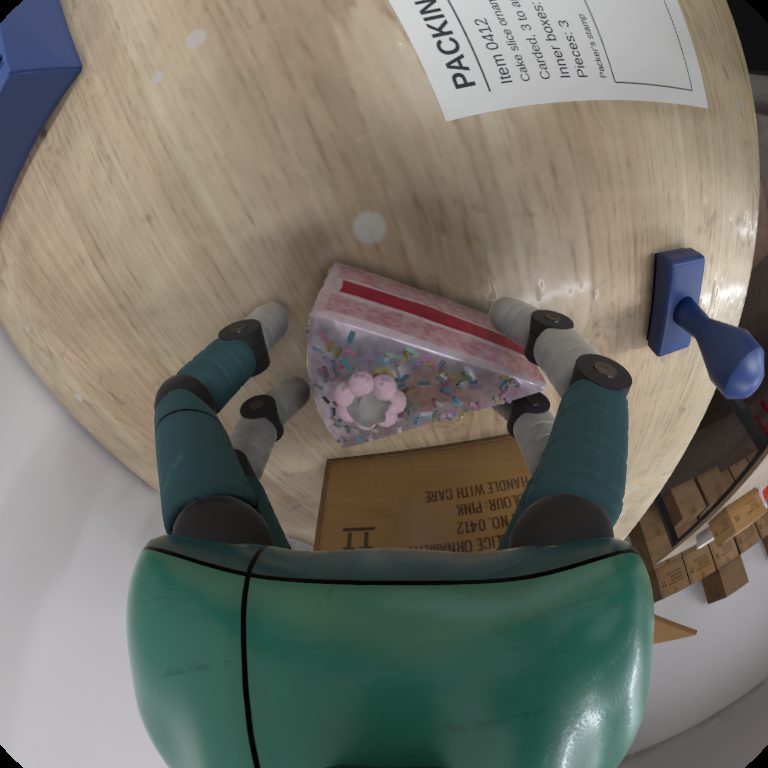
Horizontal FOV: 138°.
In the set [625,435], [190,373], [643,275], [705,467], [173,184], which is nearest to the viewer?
[625,435]

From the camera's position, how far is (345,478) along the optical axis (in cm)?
21.0

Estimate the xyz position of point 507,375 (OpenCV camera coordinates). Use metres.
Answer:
(0.045, -0.003, 0.110)

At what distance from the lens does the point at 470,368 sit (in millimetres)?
108

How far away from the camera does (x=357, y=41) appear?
66 millimetres

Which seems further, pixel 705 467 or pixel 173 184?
pixel 705 467

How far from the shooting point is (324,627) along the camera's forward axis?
0.025m

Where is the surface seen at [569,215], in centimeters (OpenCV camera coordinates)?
(8.1, -7.4, 10.9)

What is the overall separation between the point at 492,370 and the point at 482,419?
0.094m

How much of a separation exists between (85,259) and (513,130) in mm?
228

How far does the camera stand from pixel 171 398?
2.67 inches

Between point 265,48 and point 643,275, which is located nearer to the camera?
point 265,48

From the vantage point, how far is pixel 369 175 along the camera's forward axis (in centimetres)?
10.5

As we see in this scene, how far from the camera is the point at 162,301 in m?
0.140

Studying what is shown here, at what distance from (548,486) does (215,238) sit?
0.153m

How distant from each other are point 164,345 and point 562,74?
24.4 centimetres

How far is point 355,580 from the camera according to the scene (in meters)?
0.030

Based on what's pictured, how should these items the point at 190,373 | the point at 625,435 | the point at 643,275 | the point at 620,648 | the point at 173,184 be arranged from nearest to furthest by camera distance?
the point at 620,648, the point at 625,435, the point at 190,373, the point at 173,184, the point at 643,275

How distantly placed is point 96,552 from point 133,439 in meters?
0.140

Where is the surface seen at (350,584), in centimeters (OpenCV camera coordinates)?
(-0.4, 2.2, 3.0)

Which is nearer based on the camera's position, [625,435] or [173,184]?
[625,435]

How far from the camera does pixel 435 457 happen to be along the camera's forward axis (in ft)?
0.675

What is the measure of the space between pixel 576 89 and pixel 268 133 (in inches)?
4.91
